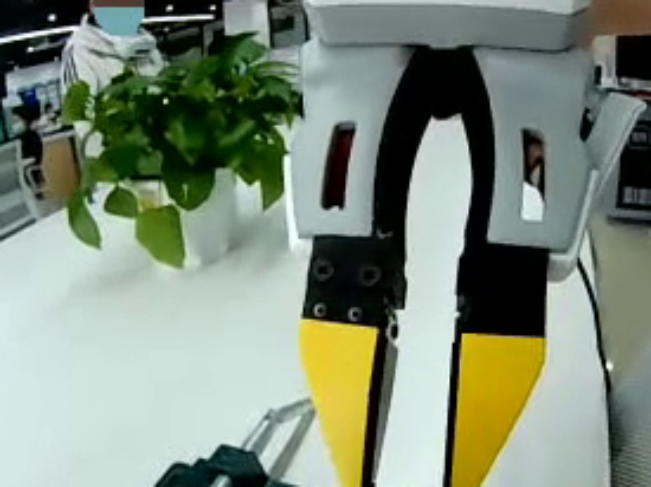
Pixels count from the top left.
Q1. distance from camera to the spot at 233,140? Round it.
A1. 59 centimeters.

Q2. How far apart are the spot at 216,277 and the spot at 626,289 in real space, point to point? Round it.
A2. 178 centimeters.

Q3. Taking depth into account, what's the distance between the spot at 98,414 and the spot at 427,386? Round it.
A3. 29 centimeters.

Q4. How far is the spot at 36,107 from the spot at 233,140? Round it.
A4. 589 centimeters.

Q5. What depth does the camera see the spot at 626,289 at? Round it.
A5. 177 centimeters.

